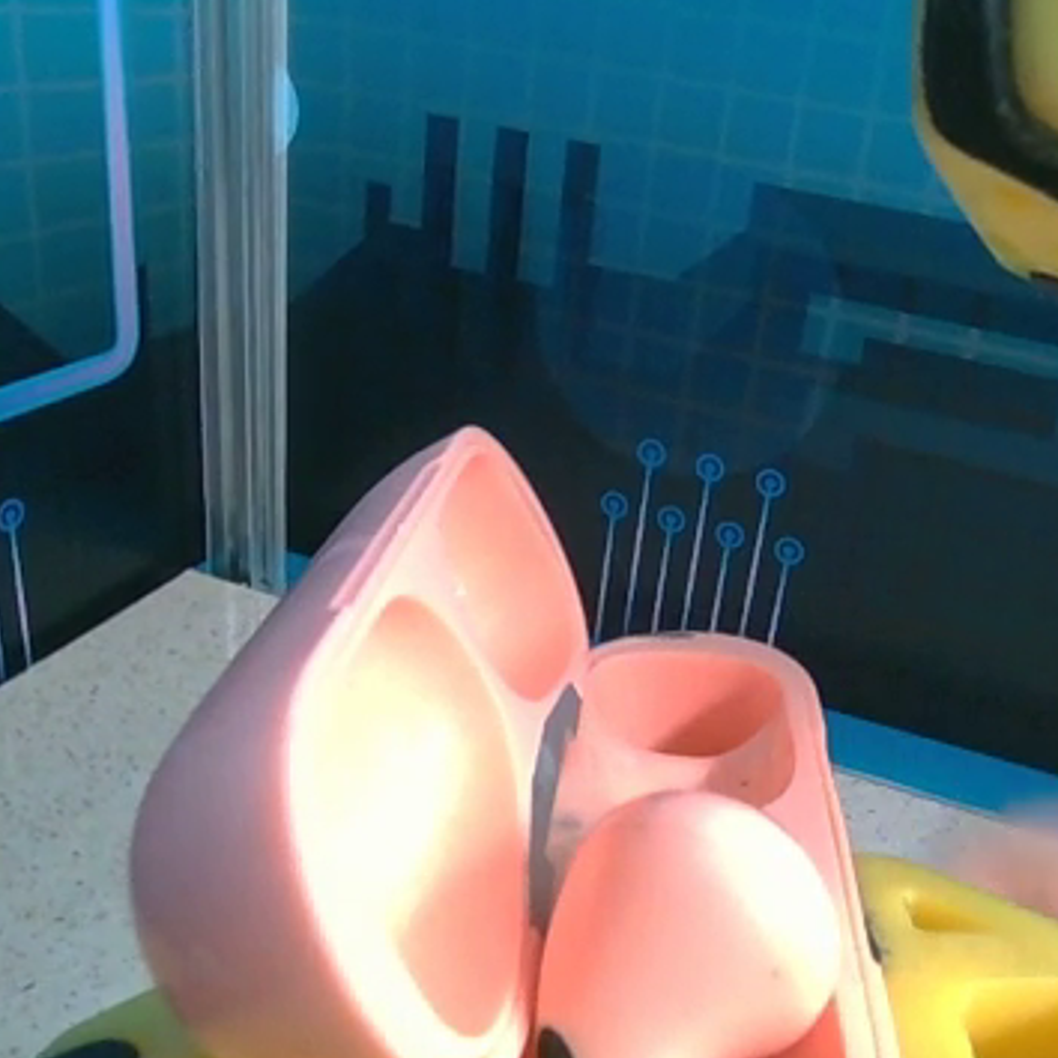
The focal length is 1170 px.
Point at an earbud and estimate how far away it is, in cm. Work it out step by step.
Position in the image: (688, 963)
Edges: (546, 949), (818, 1017)
Span in pixels = √((818 - 546)² + (1017 - 949)²) = 280 px
True span ≈ 1.4 cm
Distance = focal length · true span / span in pixels = 1170 · 1.4 / 280 = 5.8 cm
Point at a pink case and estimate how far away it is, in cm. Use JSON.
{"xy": [330, 829], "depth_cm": 5.2}
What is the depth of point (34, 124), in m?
0.56
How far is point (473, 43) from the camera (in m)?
0.63
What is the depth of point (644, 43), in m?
0.61
